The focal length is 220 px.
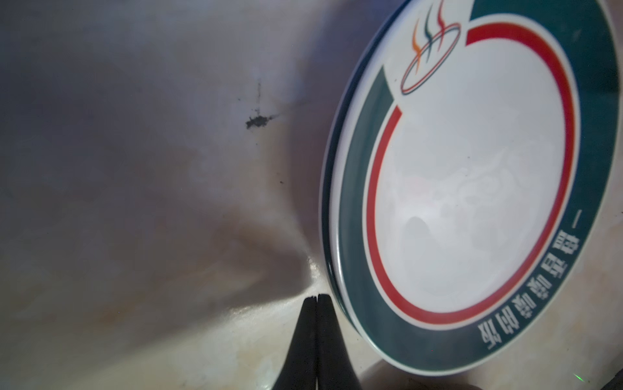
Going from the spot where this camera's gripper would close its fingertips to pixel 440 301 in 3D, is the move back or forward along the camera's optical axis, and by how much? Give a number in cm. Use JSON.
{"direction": "forward", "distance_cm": 3.3}

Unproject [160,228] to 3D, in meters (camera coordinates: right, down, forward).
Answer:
(-0.057, 0.014, 0.081)

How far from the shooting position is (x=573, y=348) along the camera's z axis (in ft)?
0.753

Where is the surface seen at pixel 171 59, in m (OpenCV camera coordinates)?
(-0.048, -0.040, 0.073)

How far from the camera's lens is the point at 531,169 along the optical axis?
12.9cm

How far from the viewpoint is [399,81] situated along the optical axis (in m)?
0.083

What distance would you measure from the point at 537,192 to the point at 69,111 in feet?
0.741

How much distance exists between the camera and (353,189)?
85 millimetres

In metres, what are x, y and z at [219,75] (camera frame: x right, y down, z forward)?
(-0.034, -0.037, 0.078)

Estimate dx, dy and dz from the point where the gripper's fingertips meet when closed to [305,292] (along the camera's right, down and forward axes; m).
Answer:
(-0.003, -0.003, 0.013)

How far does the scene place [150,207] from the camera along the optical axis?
0.079 meters

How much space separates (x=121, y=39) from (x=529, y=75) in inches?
6.86

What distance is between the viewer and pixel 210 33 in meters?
0.075

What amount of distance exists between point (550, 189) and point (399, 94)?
13.1 cm

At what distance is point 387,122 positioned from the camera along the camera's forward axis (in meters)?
0.088

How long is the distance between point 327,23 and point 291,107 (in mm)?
33

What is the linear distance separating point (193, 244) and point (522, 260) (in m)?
0.194

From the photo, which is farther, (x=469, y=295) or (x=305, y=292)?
(x=469, y=295)

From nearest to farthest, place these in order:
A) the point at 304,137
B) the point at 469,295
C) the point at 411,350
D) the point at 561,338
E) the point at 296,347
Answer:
the point at 296,347, the point at 304,137, the point at 411,350, the point at 469,295, the point at 561,338

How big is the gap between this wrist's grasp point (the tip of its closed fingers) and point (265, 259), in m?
0.030

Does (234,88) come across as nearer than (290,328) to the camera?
Yes

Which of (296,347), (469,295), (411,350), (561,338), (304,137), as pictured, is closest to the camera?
(296,347)

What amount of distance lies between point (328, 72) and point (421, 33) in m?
0.036

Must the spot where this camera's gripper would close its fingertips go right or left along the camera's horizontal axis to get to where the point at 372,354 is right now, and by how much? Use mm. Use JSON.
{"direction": "right", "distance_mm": 36}

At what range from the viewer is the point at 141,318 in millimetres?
85

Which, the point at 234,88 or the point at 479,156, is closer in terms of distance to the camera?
the point at 234,88

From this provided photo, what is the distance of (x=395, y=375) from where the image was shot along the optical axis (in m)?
0.141
